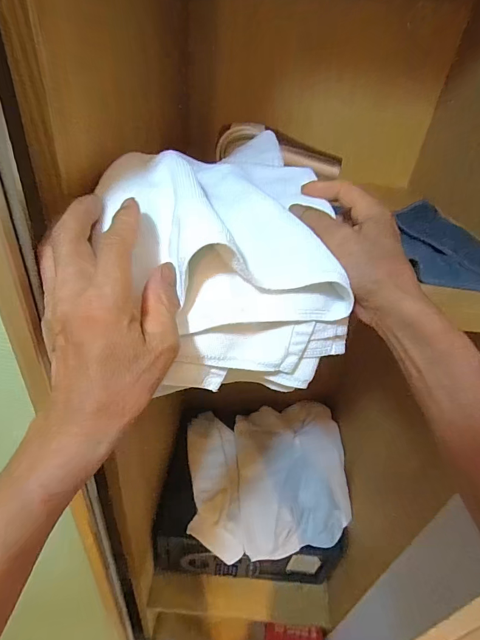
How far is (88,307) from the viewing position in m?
0.18

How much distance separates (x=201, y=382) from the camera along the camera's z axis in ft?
0.89

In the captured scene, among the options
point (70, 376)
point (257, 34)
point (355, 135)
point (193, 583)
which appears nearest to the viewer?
point (70, 376)

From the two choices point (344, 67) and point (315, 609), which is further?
point (315, 609)

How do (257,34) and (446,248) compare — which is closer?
(446,248)

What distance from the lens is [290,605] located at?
2.778ft

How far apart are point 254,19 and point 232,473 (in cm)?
93.3

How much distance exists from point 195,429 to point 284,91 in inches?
32.99

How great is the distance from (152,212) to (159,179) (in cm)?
3.4

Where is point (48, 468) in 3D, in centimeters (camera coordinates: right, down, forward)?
(-10.1, 7.9, 17.9)

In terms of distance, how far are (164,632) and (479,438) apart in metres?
1.15

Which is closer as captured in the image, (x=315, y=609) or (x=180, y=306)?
(x=180, y=306)

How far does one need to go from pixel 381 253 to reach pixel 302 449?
0.72 metres

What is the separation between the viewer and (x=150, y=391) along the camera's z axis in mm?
203

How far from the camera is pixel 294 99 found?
2.101ft

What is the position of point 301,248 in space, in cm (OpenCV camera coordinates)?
(4.5, -5.2, 24.8)

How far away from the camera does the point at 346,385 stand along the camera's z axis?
3.081ft

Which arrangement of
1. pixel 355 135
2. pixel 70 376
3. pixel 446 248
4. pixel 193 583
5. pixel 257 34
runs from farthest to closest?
pixel 193 583
pixel 355 135
pixel 257 34
pixel 446 248
pixel 70 376

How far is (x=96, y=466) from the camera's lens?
0.622 feet

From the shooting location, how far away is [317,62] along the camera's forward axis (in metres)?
0.59

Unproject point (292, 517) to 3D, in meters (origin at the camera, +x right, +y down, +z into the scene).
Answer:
(0.116, 0.435, 0.747)

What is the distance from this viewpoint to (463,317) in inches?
12.62

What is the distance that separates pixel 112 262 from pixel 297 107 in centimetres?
61.7
